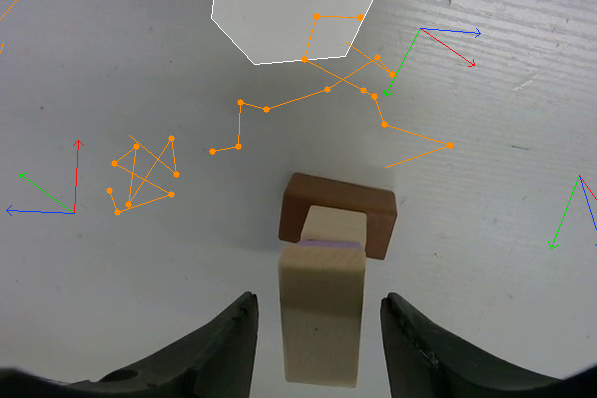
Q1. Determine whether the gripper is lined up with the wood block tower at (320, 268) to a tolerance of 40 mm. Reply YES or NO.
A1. YES

